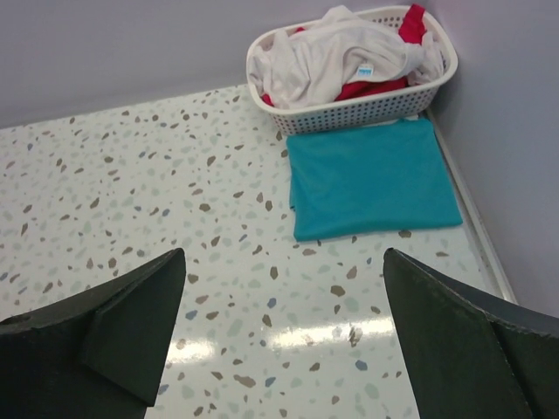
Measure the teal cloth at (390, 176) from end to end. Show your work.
Actual span ≈ 24.8 cm
Edges: (291, 186), (446, 171)
Span in pixels = √((446 − 291)² + (186 − 171)²) = 156 px
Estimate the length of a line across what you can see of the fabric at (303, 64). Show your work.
Actual span ≈ 26.0 cm
Edges: (252, 82), (395, 33)
Span in pixels = √((395 − 252)² + (82 − 33)²) = 151 px
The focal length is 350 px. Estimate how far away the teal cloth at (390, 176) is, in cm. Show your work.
Depth = focal length × actual span / span in pixels = 350 × 24.8 / 156 = 55.6 cm
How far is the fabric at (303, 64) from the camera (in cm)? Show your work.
Depth = focal length × actual span / span in pixels = 350 × 26.0 / 151 = 60.3 cm
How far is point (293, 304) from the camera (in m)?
0.493
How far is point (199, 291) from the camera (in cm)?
52.2
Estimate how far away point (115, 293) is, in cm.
9.2
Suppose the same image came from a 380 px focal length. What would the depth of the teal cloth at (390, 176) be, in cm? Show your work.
Depth = focal length × actual span / span in pixels = 380 × 24.8 / 156 = 60.4 cm
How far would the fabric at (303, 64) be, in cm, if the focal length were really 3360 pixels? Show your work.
Depth = focal length × actual span / span in pixels = 3360 × 26.0 / 151 = 578.5 cm
